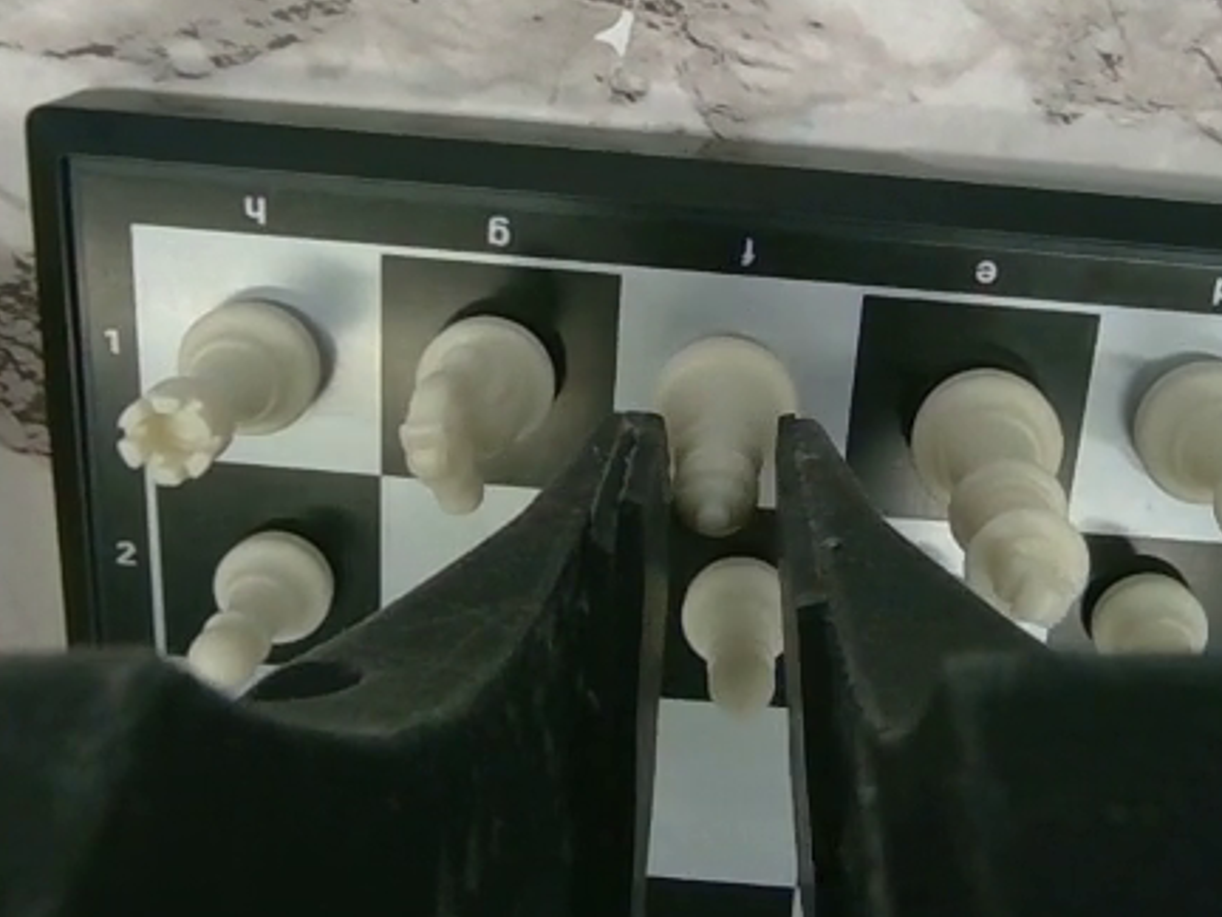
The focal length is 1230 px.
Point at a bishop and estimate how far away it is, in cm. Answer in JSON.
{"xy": [719, 420], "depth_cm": 15.8}
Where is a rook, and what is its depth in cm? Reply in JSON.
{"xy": [236, 369], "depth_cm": 15.3}
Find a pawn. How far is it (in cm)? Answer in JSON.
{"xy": [731, 618], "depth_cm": 16.5}
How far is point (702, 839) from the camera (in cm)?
18.5
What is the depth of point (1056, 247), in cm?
16.0
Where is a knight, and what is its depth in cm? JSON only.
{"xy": [476, 400], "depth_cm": 14.8}
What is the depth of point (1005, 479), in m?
0.139
